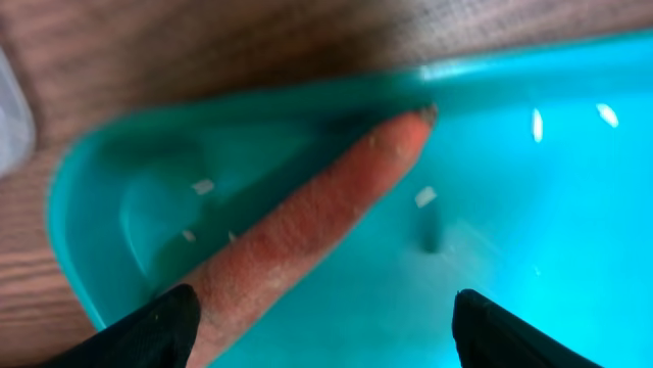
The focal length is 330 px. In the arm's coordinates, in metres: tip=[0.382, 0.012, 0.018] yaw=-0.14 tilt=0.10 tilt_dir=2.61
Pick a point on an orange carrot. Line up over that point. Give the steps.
Orange carrot: pixel (243, 279)
Spot straight below the gripper: (330, 257)
Offset right in the image ≈ -0.023 m
Offset up in the image ≈ 0.007 m (measured parallel to the ground, though from here the point appears below the landing spot)
Image right, in the arm's axes = (cos(yaw), sin(yaw)) = (cos(-0.14), sin(-0.14)) = (0.990, -0.140)
Image up, in the arm's axes = (-sin(yaw), cos(yaw)) = (0.140, 0.990)
Move = offset right × image right + offset up × image up = -0.023 × (0.990, -0.140) + 0.007 × (0.140, 0.990) = (-0.022, 0.010) m
New position = tip + move = (0.382, 0.012) + (-0.022, 0.010) = (0.360, 0.022) m
Length of the move = √((-0.022)² + 0.010²) = 0.024 m
Already lined up (within 0.02 m)? 0.024 ≥ 0.02, so no
